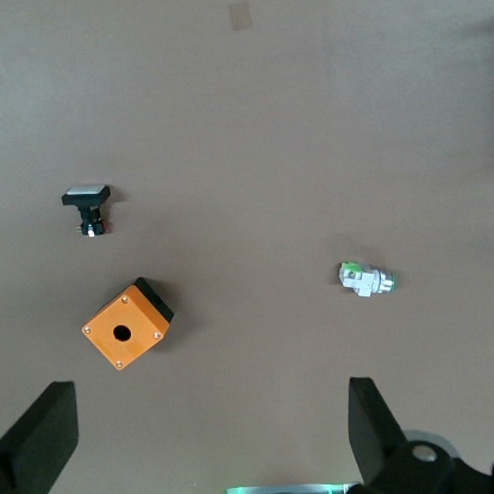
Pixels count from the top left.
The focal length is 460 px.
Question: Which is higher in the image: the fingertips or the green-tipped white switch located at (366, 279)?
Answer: The green-tipped white switch located at (366, 279).

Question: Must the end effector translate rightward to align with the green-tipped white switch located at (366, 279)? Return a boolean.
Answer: True

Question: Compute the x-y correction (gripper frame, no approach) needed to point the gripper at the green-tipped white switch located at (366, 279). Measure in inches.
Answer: Right 6.1 in / down 1.9 in.

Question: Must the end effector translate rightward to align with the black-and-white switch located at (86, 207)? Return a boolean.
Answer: False

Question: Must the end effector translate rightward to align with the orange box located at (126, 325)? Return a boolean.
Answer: False

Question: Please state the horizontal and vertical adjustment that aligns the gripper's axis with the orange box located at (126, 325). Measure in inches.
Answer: Left 5.1 in / down 4.0 in.

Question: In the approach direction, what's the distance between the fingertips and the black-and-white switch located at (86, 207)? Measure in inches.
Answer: 15.8 in.

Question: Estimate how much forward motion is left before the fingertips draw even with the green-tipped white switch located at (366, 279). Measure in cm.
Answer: 38.4 cm.

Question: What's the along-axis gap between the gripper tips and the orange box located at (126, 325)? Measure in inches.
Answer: 14.8 in.

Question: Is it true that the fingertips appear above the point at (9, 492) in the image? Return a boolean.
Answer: True.

